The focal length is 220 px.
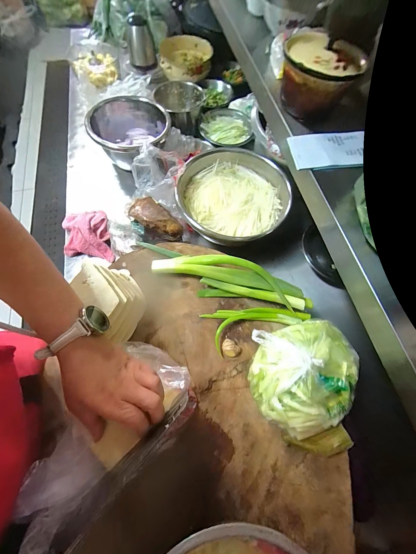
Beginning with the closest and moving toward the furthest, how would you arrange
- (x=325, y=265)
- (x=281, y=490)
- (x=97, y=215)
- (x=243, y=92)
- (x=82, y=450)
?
(x=82, y=450) < (x=281, y=490) < (x=97, y=215) < (x=325, y=265) < (x=243, y=92)

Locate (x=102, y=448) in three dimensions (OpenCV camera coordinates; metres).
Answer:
(-0.126, 0.205, 0.264)

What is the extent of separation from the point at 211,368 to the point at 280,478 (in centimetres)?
17.2

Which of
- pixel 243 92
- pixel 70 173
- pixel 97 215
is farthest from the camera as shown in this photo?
pixel 243 92

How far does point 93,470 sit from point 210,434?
6.02 inches

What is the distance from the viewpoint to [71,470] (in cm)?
24.9

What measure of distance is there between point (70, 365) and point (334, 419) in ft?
1.074

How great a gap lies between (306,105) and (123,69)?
815 millimetres

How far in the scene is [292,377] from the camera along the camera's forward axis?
292mm

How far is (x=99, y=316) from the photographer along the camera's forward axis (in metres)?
0.280

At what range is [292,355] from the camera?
301mm

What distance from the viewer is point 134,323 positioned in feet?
1.188

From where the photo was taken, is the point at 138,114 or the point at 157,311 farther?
the point at 138,114

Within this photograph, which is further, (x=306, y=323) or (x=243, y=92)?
(x=243, y=92)

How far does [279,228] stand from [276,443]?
0.484 metres

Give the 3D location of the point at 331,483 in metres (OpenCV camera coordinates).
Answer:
(0.169, 0.283, 0.301)

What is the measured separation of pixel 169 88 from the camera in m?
0.691

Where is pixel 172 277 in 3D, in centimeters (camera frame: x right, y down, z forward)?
(-6.6, 0.0, 41.5)

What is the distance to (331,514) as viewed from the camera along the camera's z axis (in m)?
0.290

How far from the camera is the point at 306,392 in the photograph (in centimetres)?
27.6

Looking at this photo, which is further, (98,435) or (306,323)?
(306,323)

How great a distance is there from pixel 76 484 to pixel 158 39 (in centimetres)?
153.0

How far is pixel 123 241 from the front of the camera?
47.2 centimetres
